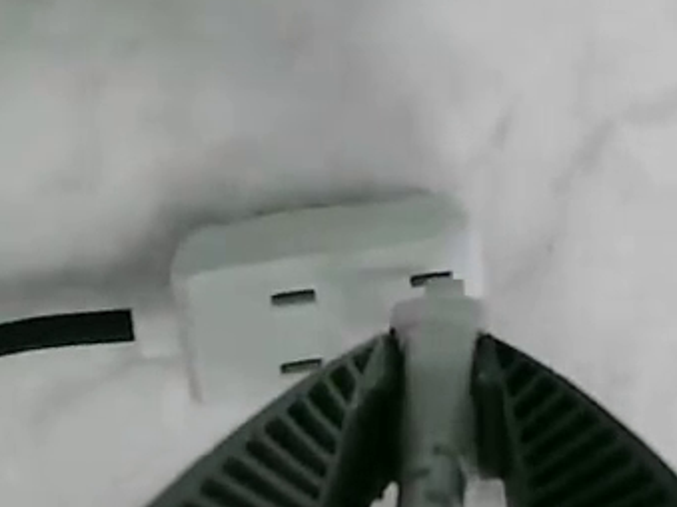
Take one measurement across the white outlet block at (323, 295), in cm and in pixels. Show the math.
Actual span ≈ 5.1 cm
Opposite edges: (184, 324), (479, 263)
Apparent span = √((479 − 184)² + (324 − 263)²) = 301 px
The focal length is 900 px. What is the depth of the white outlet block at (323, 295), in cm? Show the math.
Depth = focal length × actual span ÷ apparent span = 900 × 5.1 ÷ 301 = 15.2 cm
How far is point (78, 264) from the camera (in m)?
0.150
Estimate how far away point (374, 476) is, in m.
0.109
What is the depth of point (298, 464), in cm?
9.9
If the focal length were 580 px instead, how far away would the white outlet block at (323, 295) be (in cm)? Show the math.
Depth = focal length × actual span ÷ apparent span = 580 × 5.1 ÷ 301 = 9.8 cm
